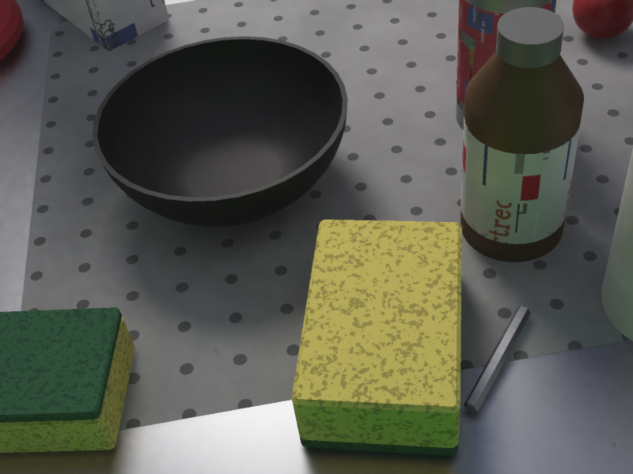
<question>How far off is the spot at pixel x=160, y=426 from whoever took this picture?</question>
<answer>about 438 mm</answer>
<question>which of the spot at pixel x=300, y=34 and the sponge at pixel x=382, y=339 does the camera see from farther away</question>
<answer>the spot at pixel x=300, y=34</answer>
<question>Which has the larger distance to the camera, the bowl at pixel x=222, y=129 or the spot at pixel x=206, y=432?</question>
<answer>the bowl at pixel x=222, y=129</answer>
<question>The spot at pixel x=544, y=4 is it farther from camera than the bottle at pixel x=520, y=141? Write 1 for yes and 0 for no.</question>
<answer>1</answer>
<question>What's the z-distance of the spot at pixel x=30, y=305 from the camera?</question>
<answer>about 499 mm</answer>
